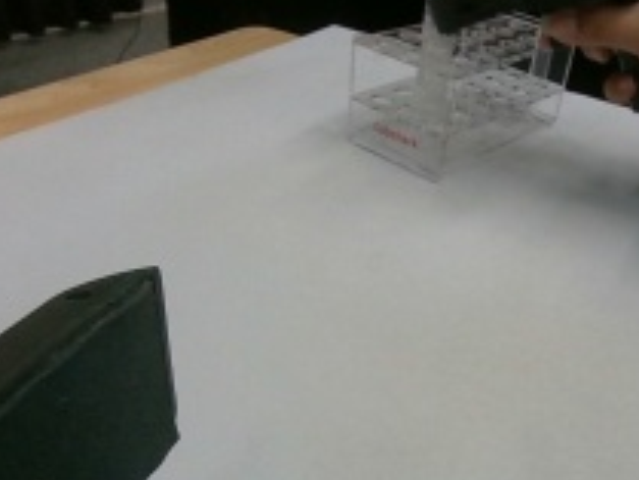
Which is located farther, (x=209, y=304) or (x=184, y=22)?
(x=184, y=22)

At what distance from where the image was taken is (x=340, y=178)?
42.0cm

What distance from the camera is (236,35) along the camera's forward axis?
71.0 cm

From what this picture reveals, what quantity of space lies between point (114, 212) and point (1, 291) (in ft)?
0.25

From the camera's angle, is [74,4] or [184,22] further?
[74,4]

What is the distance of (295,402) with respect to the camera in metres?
0.26

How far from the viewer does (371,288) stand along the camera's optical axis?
1.071ft

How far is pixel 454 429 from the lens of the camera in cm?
25.1

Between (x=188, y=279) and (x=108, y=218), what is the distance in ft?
0.23

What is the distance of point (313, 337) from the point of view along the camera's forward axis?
0.30 metres

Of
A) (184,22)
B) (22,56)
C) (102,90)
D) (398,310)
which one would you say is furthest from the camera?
(22,56)

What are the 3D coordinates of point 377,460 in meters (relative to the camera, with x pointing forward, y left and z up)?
(0.240, -0.022, -0.081)

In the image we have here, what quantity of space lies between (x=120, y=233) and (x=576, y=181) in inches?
11.19

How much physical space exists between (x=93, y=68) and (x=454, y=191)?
2069mm

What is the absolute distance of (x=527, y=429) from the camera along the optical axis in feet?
0.82

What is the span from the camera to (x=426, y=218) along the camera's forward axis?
0.38m

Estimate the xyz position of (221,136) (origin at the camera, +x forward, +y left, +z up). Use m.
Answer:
(0.461, 0.062, 0.068)
